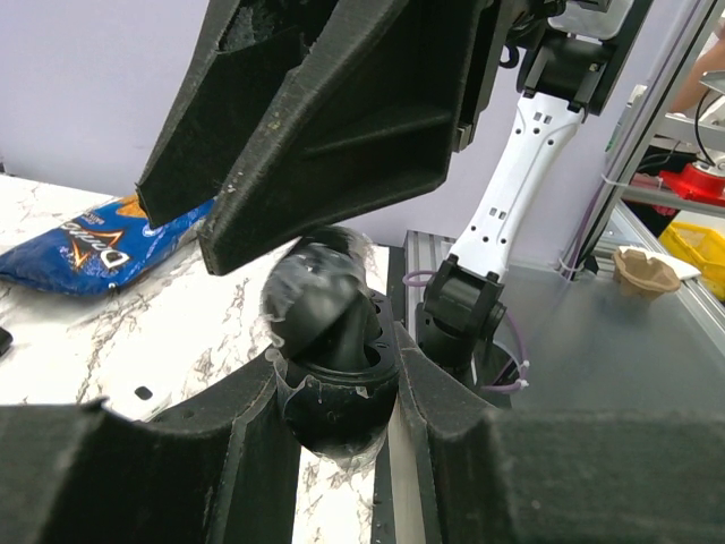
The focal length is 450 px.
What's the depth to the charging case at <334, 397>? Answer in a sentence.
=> Seen from the camera, the charging case at <334, 397> lies at a depth of 3.1 in.
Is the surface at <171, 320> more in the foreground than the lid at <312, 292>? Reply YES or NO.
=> NO
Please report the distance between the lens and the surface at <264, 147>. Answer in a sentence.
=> The camera is separated from the surface at <264, 147> by 4.1 in.
